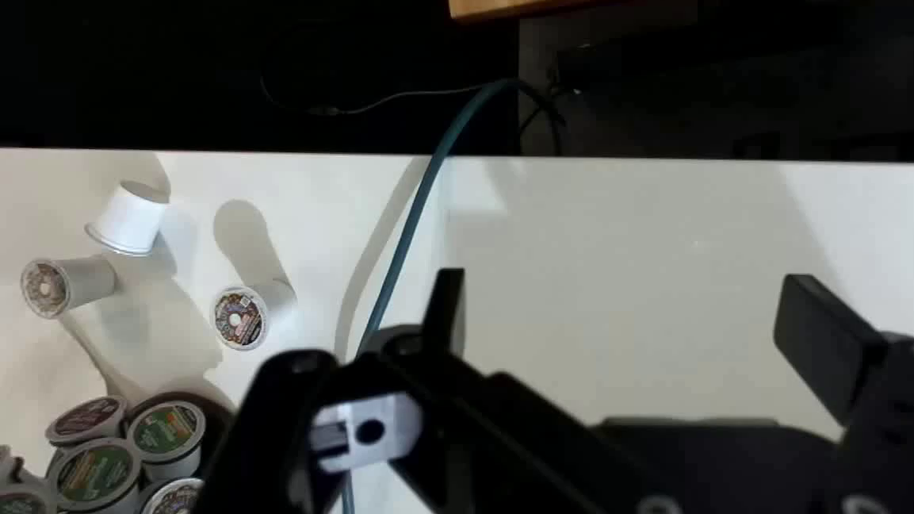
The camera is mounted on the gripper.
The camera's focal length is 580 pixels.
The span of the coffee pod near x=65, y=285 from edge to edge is 3.8 cm.
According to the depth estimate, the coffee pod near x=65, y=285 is 44.3 cm from the camera.
